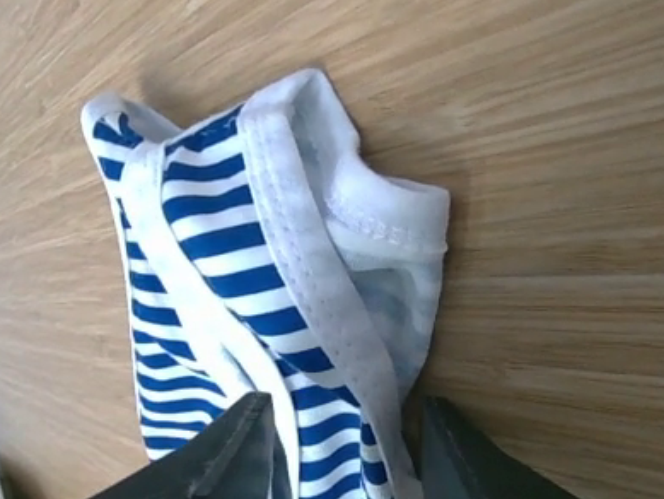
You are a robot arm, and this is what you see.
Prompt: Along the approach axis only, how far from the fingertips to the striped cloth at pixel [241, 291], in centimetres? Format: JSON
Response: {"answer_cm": 1.2}

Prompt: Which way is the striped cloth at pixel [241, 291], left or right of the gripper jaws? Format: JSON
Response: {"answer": "left"}

